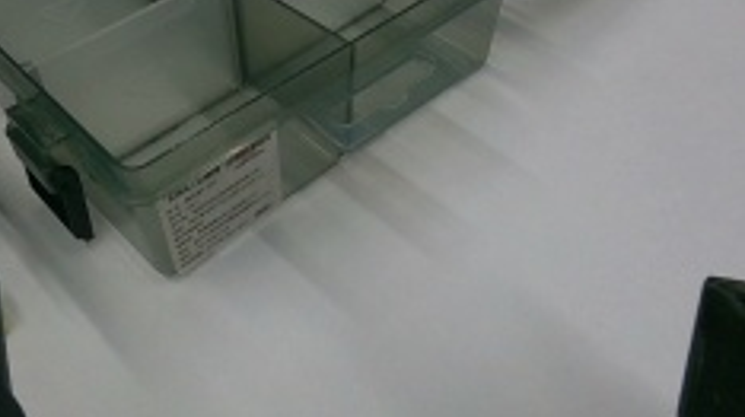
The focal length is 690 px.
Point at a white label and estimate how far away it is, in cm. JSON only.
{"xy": [227, 198], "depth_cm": 17.0}
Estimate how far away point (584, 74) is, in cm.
21.7
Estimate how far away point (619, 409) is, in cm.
15.1
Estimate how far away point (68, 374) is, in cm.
16.4
